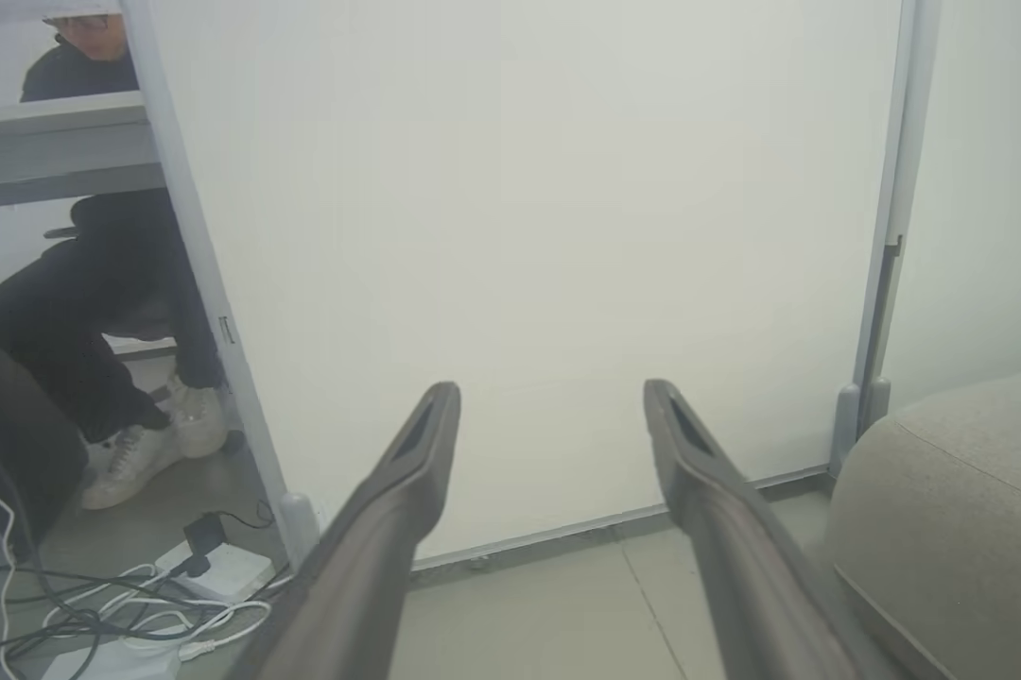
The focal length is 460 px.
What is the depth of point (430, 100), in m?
0.530
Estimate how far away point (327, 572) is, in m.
0.060
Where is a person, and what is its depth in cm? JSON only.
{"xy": [97, 311], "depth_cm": 100.6}
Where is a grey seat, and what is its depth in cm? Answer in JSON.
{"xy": [995, 491], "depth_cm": 42.3}
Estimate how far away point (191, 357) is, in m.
1.125
